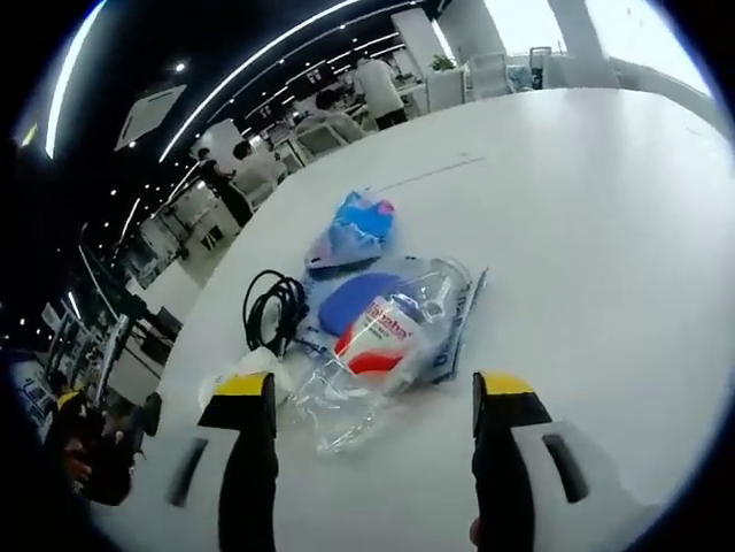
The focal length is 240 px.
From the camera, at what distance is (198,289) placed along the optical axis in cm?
168.2

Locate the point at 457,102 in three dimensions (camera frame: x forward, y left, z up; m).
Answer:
(1.215, -0.549, 1.076)

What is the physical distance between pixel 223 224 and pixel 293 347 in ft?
16.59

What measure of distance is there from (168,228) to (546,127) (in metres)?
6.71

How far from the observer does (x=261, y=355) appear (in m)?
0.19

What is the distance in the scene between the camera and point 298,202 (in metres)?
0.62

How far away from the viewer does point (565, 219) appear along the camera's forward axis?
0.644 ft

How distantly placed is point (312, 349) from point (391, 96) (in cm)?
270.4

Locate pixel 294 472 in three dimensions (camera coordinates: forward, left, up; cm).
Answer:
(14.5, 6.6, -17.1)

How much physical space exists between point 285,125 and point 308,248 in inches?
140.02

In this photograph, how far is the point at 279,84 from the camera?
4155 mm

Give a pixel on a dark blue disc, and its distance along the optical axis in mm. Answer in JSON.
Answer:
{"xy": [357, 300], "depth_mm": 238}

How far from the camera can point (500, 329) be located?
6.49 inches

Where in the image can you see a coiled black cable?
(273, 311)

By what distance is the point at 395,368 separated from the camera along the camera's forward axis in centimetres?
13.4

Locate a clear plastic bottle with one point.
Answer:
(384, 337)

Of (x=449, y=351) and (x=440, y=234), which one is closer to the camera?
(x=449, y=351)

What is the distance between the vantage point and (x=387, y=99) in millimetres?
2112

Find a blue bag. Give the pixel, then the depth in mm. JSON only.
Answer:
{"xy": [354, 227], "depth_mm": 267}

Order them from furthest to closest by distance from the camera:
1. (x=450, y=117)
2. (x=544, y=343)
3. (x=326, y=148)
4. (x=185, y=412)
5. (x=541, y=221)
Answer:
(x=326, y=148), (x=450, y=117), (x=185, y=412), (x=541, y=221), (x=544, y=343)

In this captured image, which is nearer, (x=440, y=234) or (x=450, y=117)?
(x=440, y=234)
